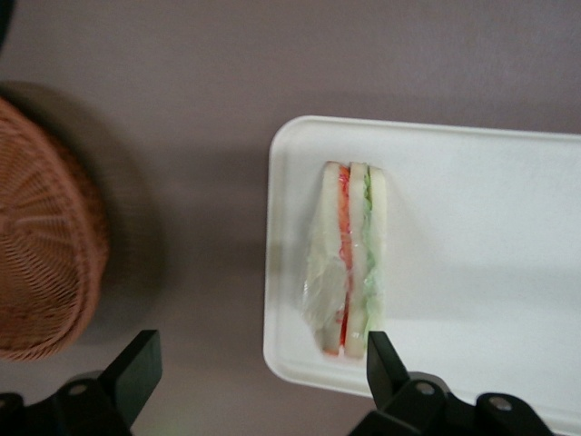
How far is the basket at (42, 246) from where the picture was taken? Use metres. 0.368 metres
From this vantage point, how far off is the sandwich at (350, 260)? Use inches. 10.2 inches
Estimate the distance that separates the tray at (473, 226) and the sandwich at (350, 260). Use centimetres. 11.7 centimetres
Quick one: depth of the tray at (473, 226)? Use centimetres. 29.4 centimetres
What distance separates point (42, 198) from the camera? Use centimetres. 34.8 centimetres
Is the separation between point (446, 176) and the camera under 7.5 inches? no
